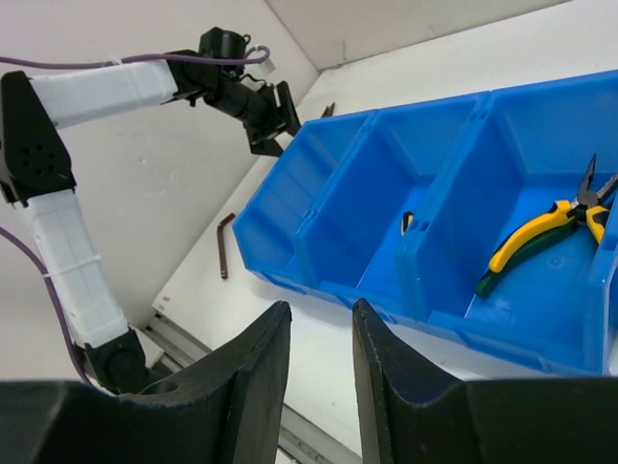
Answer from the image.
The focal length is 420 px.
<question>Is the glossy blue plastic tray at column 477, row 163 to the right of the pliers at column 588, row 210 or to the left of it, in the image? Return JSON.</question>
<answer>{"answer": "left"}</answer>
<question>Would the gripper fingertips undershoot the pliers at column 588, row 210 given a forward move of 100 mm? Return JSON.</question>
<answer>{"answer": true}</answer>
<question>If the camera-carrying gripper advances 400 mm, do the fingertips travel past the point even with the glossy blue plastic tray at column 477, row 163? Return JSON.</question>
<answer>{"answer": true}</answer>
